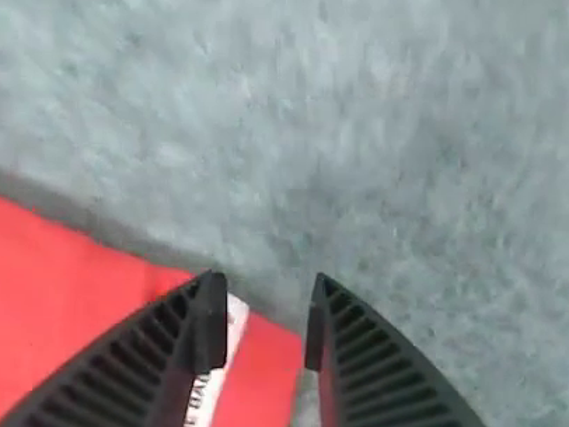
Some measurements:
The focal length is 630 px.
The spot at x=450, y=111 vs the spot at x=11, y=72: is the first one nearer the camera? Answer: no
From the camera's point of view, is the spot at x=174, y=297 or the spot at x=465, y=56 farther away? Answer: the spot at x=465, y=56
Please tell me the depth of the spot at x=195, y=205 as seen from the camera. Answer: ~17.3 centimetres
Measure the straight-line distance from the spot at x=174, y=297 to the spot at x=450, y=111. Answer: ~10.4 centimetres
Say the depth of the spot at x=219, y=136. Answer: ~17.2 centimetres
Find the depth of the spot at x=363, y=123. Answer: ~18.1 centimetres
